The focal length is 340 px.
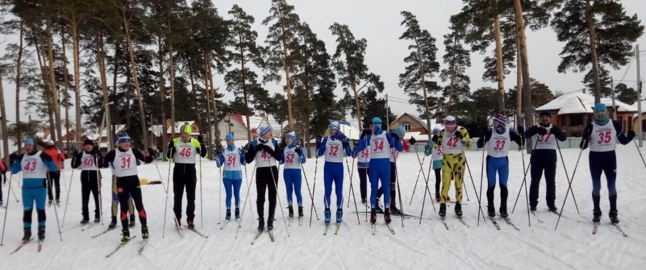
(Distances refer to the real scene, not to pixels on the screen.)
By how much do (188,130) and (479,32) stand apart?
15.8 metres

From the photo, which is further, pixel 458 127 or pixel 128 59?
pixel 128 59

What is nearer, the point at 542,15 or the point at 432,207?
the point at 432,207

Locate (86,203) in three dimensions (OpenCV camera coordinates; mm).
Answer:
(-4914, 1431, 7129)

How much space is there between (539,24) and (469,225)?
15084 millimetres

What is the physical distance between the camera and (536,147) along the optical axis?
6.49 m

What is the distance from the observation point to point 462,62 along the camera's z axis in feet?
104

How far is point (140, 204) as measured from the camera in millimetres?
5629

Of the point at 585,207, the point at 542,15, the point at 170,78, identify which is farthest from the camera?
the point at 170,78

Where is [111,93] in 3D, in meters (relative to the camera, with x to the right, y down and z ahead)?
(-18.03, -3.54, 29.28)

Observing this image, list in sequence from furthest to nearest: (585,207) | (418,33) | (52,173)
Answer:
1. (418,33)
2. (52,173)
3. (585,207)

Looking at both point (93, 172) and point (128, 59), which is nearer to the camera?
point (93, 172)

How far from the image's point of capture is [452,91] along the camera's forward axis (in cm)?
3234

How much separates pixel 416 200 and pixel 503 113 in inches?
124

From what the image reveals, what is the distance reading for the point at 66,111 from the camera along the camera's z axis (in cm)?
2594

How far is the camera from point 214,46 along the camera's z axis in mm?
24828

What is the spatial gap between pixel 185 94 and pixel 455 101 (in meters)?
23.6

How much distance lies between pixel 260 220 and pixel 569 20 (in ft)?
71.0

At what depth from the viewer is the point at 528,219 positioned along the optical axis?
6.04 meters

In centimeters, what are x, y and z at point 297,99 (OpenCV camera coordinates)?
(-197, -269, 2639)

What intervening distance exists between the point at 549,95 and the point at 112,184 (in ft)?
200

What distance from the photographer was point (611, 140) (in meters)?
5.52

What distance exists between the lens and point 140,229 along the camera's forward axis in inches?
259
